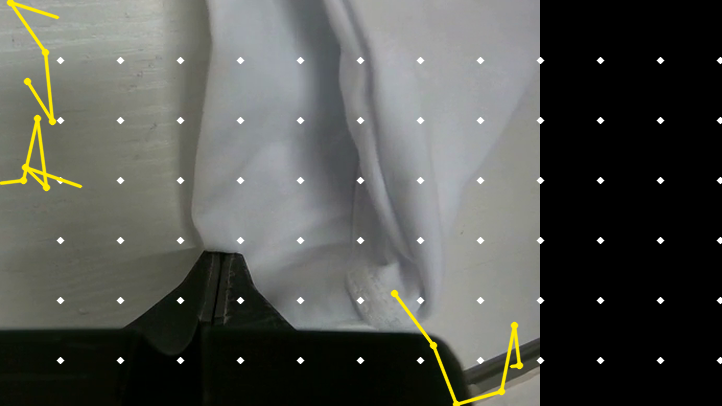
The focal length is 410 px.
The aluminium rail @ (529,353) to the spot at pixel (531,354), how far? around 0.4 cm
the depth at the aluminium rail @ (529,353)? around 31.7 cm
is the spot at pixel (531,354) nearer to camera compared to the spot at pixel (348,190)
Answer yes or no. no
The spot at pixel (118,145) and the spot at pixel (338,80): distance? around 7.7 cm
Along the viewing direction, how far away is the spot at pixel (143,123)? around 11.8 cm
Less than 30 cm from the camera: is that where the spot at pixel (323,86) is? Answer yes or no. yes
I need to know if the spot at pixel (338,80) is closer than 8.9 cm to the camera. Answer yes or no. no
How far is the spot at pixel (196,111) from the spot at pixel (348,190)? around 7.1 cm
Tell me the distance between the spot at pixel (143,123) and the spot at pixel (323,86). around 6.2 cm
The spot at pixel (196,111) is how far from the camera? around 12.4 cm
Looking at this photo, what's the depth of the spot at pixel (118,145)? around 11.8 cm
